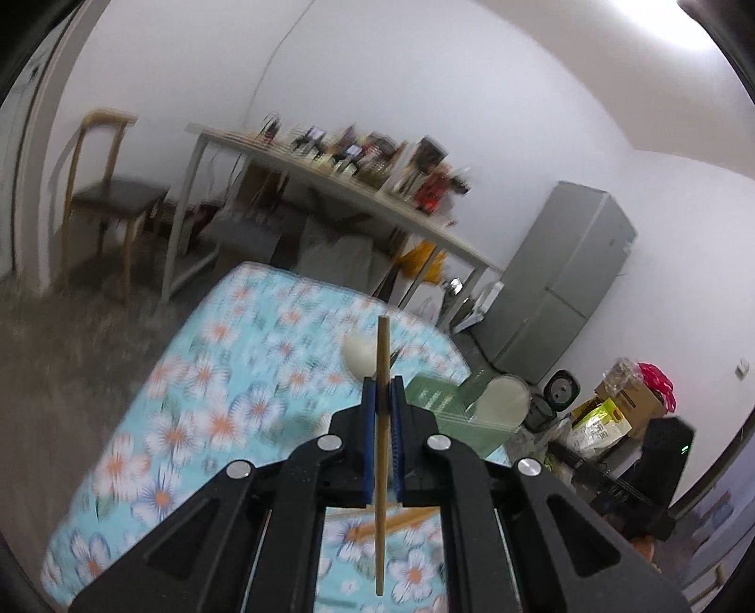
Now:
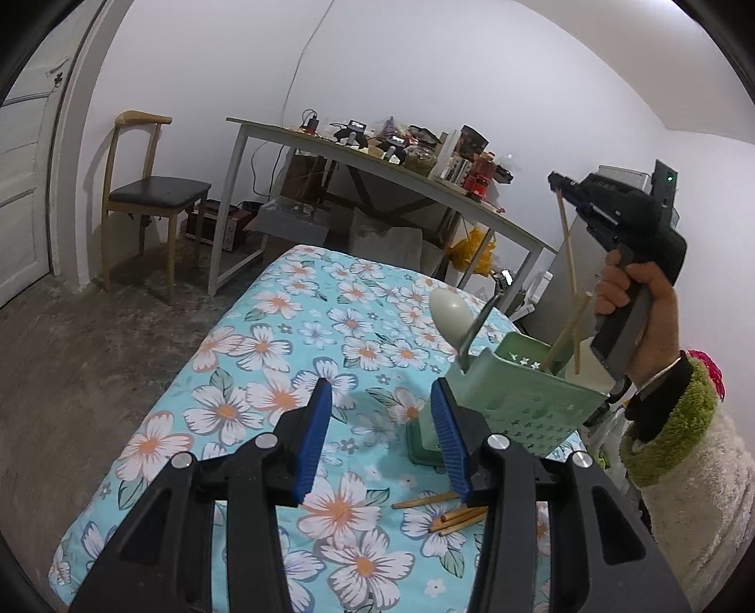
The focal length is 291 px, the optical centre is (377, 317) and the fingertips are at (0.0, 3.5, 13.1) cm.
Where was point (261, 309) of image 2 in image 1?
[204, 337]
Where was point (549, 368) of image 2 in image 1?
[458, 405]
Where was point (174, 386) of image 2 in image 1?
[133, 411]
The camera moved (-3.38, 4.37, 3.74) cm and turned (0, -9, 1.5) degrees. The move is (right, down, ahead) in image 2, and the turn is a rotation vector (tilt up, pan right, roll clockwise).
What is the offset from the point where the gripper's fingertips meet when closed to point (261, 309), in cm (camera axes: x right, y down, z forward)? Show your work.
In image 1: (204, 337)
Lens distortion: too large to triangulate
Depth ≈ 35.0 cm
Right of the camera ≈ -14.8 cm
Down from the camera ≈ -1.1 cm
Offset = (right, down, depth) - fingertips = (-14.8, -1.1, 35.0) - (0.0, 3.5, 13.1) = (-14.8, -4.6, 21.9) cm
Between the fingers? no
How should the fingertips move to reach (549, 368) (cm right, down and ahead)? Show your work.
In image 1: (458, 405)
Lens distortion: too large to triangulate
Depth ≈ 27.3 cm
Right of the camera ≈ 18.6 cm
Down from the camera ≈ 5.5 cm
Offset = (right, down, depth) - fingertips = (18.6, 5.5, 27.3) - (0.0, 3.5, 13.1) = (18.6, 2.0, 14.2) cm
Between the fingers? no
